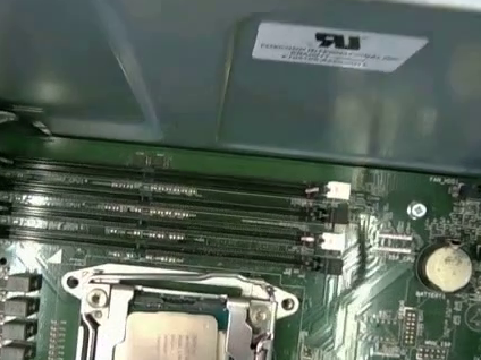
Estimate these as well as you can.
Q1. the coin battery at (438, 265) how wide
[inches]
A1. Close to 0.9in.

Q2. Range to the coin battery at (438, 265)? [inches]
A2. About 7.5in.

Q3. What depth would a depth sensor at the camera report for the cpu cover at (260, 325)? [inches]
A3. The camera is 7.5in from the cpu cover at (260, 325).

